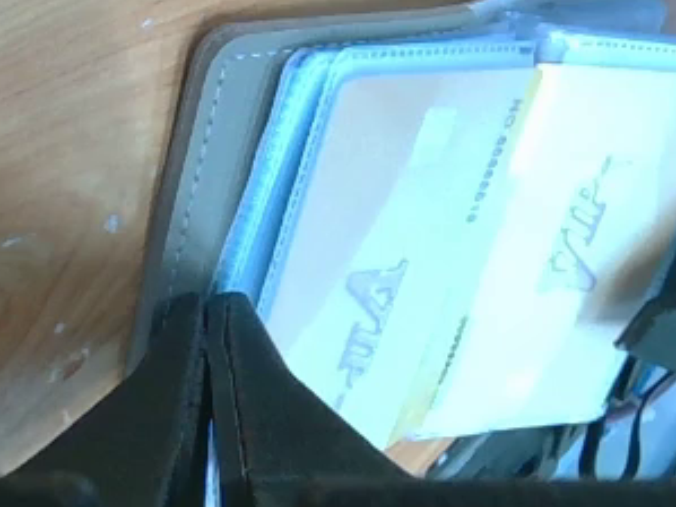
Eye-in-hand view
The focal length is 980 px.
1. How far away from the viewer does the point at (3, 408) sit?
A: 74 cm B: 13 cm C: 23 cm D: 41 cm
B
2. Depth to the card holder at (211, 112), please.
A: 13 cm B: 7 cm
A
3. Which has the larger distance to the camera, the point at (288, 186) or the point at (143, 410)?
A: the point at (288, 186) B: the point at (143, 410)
A
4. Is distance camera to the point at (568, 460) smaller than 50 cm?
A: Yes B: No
A
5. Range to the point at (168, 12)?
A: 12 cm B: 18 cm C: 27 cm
A
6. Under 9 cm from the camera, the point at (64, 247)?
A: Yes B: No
B
